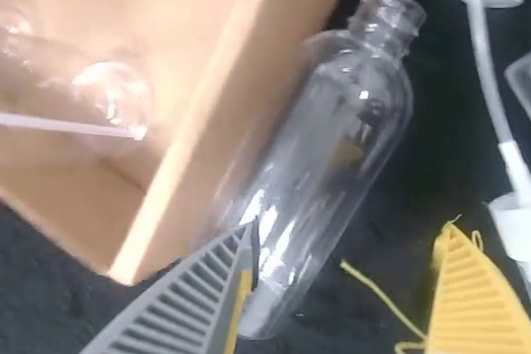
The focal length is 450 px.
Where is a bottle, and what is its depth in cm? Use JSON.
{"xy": [347, 120], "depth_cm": 14.8}
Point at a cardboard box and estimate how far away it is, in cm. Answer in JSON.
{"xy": [213, 17], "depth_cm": 18.6}
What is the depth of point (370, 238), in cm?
16.8
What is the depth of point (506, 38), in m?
0.149
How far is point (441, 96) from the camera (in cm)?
15.7
